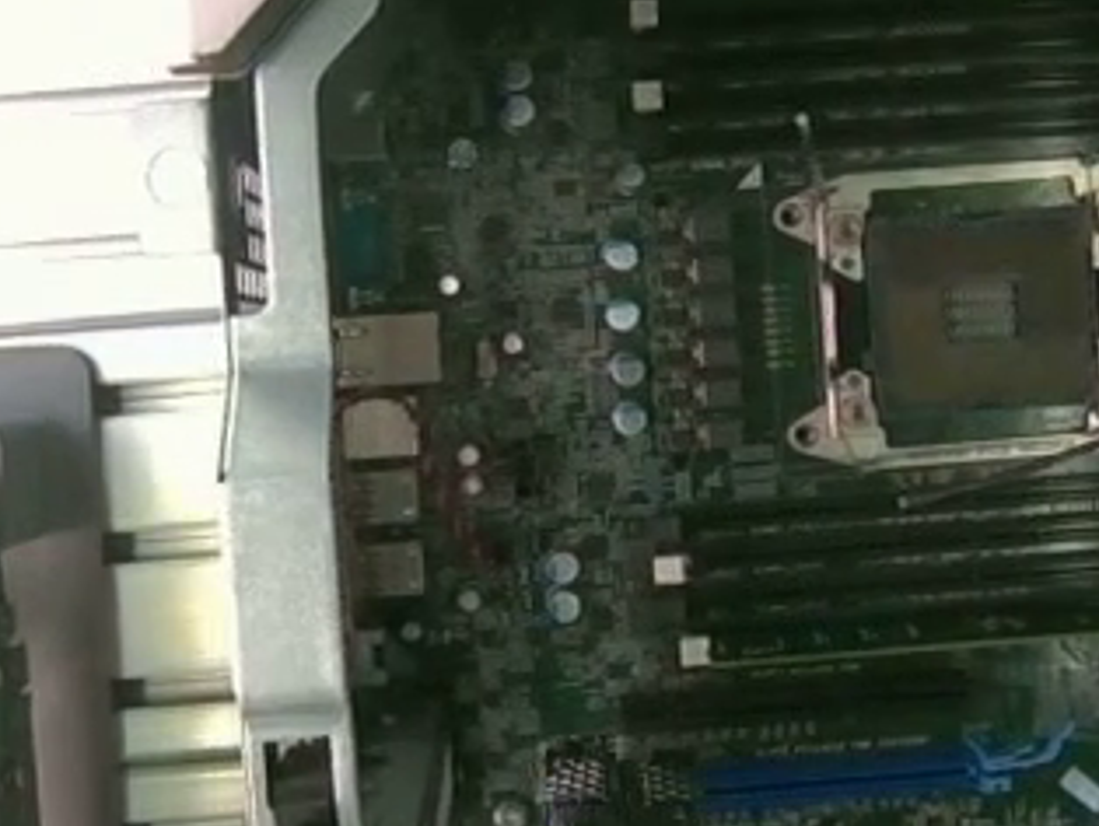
Q1. What depth would a depth sensor at the camera report for the square CPU socket seen at x=978, y=299?
A1. Approximately 35.0 cm.

Q2. Let's figure out how wide the square CPU socket seen at x=978, y=299 is.
A2. I'd put it at 5.8 cm.

